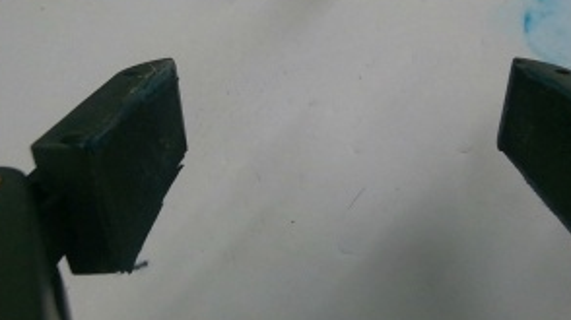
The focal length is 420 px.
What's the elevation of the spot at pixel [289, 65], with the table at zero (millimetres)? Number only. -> 0
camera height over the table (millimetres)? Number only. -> 129
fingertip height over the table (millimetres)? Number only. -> 47
